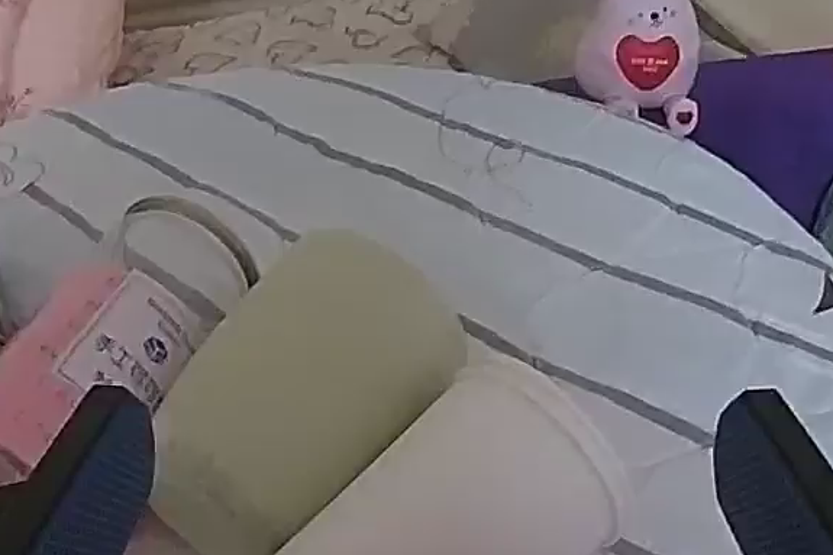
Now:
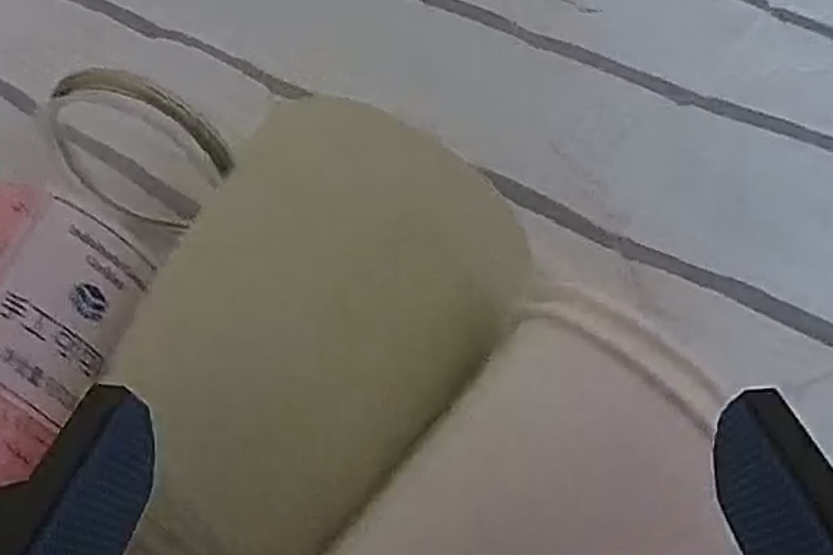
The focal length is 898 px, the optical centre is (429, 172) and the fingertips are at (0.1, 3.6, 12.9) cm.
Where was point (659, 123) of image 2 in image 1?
[572, 281]
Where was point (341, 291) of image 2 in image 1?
[342, 353]
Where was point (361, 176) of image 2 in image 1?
[359, 285]
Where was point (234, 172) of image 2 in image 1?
[258, 283]
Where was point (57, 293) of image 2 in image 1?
[135, 340]
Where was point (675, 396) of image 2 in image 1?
[573, 438]
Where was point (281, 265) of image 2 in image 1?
[303, 334]
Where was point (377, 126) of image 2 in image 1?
[371, 256]
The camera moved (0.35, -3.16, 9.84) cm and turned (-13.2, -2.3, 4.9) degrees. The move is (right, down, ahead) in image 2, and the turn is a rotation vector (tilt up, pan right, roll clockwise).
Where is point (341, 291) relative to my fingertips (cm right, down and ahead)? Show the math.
Match in image 1: (342, 353)
Lens distortion: small
With the camera's turn undone = (342, 353) rotated by (13.2, 2.3, -4.9) degrees = (386, 149)
Parallax in y = 149 − 291 = -142 px
Pixels from centre = 149 − 172 = -23 px
Depth = (focal length × move down − pixels from centre × move ahead) ÷ parallax = (898 × (-3.16) − (-23) × 9.84) ÷ (-142) = (-2837.68 − (-226.32)) ÷ (-142) = -2611.36 ÷ (-142) = 18.4 cm
Right of the camera = (x − centre x) × depth ÷ focal length = (341 − 429) × 18.4 ÷ 898 = -1.8 cm
Down from the camera = (y − centre y) × depth ÷ focal length = (291 − 172) × 18.4 ÷ 898 = 2.4 cm
Offset = (right, down, depth) − fingertips = (-1.8, 2.4, 18.4) − (0.1, 3.6, 12.9) = (-1.9, -1.2, 5.5) cm
Would closing now pinch that exact spot? no
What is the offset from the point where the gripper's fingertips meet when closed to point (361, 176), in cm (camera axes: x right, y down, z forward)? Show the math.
Match in image 1: (359, 285)
Lens distortion: small
With the camera's turn undone = (359, 285) rotated by (13.2, 2.3, -4.9) degrees = (396, 81)
Parallax in y = 81 − 176 = -95 px
Pixels from centre = 81 − 172 = -91 px
Depth = (focal length × move down − pixels from centre × move ahead) ÷ parallax = (898 × (-3.16) − (-91) × 9.84) ÷ (-95) = (-2837.68 − (-895.44)) ÷ (-95) = -1942.24 ÷ (-95) = 20.4 cm
Right of the camera = (x − centre x) × depth ÷ focal length = (361 − 429) × 20.4 ÷ 898 = -1.5 cm
Down from the camera = (y − centre y) × depth ÷ focal length = (176 − 172) × 20.4 ÷ 898 = 0.1 cm
Offset = (right, down, depth) − fingertips = (-1.5, 0.1, 20.4) − (0.1, 3.6, 12.9) = (-1.6, -3.5, 7.5) cm
Would closing now pinch that exact spot? no
